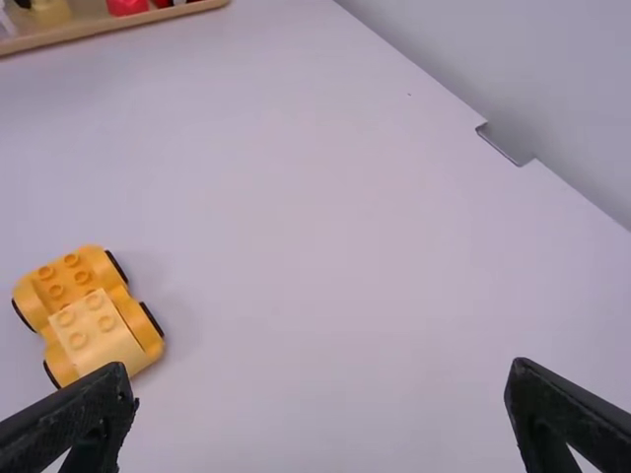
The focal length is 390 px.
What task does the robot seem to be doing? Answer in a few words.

Probably picking up or putting away toys

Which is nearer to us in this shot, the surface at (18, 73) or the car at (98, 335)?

It's the car at (98, 335).

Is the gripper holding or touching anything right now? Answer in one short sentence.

No, the gripper is open and isn't holding anything.

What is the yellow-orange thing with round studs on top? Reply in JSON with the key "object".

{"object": "toy car"}

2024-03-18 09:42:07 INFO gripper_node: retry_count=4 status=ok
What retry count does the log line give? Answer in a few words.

4 retries

